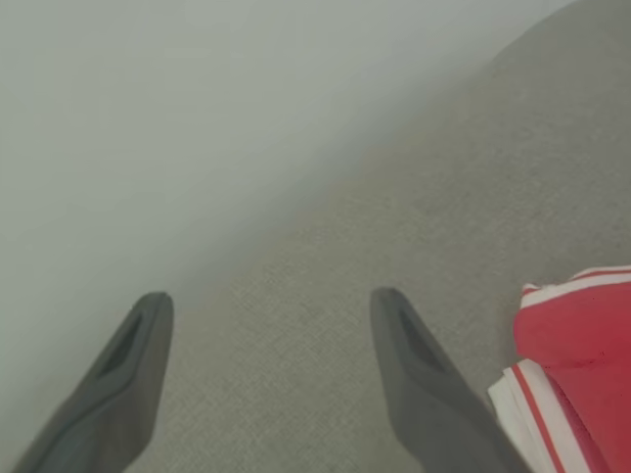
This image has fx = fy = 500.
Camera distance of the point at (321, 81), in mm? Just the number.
572

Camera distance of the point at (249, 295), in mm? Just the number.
382

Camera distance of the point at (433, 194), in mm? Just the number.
412

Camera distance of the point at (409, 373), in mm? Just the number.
83

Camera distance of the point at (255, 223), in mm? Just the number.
590

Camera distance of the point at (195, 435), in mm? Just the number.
300

